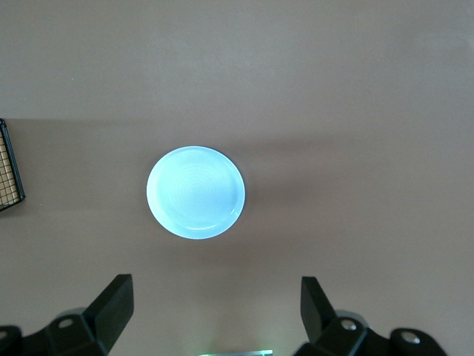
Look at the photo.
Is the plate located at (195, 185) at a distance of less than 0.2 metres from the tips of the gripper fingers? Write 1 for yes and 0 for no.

0

